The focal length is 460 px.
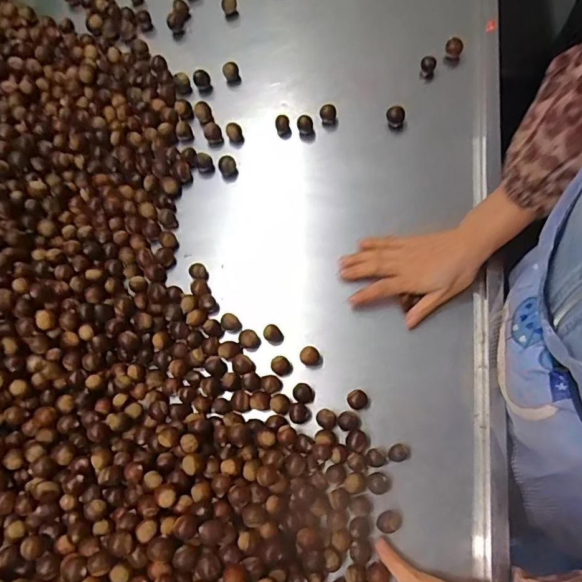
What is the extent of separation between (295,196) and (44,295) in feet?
1.068

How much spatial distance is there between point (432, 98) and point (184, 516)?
592 millimetres

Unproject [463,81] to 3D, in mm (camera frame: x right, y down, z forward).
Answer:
(226, -266, 630)

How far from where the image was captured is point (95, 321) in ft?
1.836

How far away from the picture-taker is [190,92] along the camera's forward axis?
68.8 cm

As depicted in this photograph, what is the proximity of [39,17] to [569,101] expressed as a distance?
0.719 metres

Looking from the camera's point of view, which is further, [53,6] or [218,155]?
[53,6]

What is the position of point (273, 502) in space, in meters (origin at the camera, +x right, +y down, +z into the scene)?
(-0.018, 0.221, 0.448)

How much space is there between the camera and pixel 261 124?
2.160 feet

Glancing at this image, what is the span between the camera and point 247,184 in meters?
0.639

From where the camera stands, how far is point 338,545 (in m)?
0.440

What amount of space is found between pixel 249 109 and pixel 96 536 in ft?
1.849

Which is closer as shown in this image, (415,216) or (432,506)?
(432,506)

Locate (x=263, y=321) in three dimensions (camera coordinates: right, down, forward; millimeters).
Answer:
(-33, 41, 565)

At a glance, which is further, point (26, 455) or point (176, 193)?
point (176, 193)

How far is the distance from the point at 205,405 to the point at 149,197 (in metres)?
0.292

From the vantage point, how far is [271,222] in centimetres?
61.0

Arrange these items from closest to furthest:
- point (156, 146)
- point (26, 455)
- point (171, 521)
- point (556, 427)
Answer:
1. point (556, 427)
2. point (171, 521)
3. point (26, 455)
4. point (156, 146)

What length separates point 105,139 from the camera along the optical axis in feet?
2.169

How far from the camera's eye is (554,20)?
1.278 metres

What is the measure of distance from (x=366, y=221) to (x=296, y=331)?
167 mm

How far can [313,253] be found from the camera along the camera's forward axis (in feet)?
1.926

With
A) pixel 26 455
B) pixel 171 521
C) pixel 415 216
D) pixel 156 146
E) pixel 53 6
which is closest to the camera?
pixel 171 521
